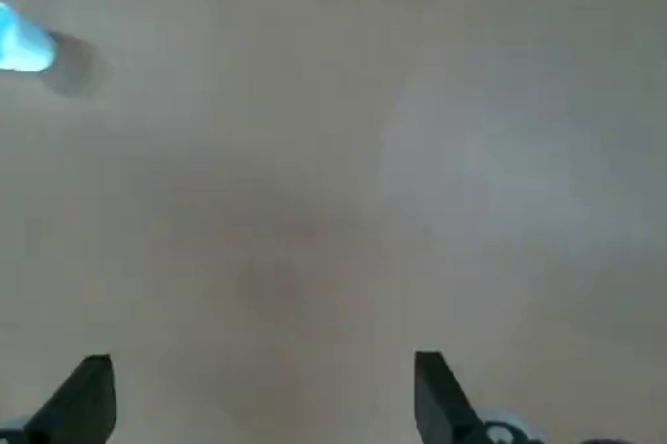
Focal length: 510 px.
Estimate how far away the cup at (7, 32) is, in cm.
59.0
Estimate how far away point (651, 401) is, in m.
0.53
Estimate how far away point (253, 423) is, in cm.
61.0
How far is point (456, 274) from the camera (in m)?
0.57
